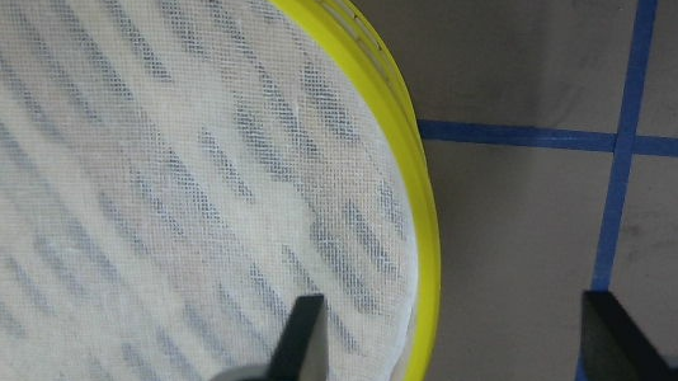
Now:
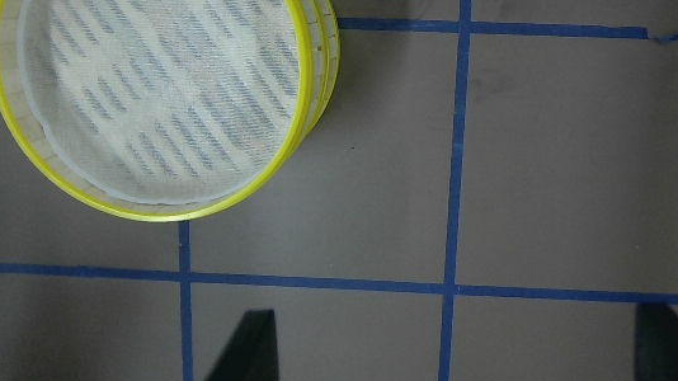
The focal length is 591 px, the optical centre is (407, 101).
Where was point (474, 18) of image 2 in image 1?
[641, 130]
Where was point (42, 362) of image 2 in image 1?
out of view
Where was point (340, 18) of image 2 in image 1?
[422, 121]
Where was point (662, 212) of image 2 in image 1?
out of view
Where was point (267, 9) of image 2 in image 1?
[331, 151]
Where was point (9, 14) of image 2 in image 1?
out of view
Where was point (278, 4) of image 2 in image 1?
[355, 142]
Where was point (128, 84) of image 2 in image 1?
[31, 288]
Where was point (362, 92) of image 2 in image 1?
[448, 241]
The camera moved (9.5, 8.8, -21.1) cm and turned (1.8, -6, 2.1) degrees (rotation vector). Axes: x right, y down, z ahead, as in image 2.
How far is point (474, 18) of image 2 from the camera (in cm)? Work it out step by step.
Same point in image 1: (641, 130)
Lens distortion: small
With the camera's turn undone = (641, 130) rotated by (-1.8, 6, -2.1) degrees = (718, 140)
Disparity in x = 718 − 474 = 244 px
Pixels from centre = 718 − 407 = 311 px
Depth = (focal length × move right − pixels from centre × move ahead) / disparity = (591 × 9.5 − 311 × (-21.1)) / 244 = (5614.5 − (-6562.1)) / 244 = 12176.6 / 244 = 49.9 cm
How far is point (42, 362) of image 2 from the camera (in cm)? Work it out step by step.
Same point in image 1: out of view, so can't triangulate
Depth ≈ 56.3 cm
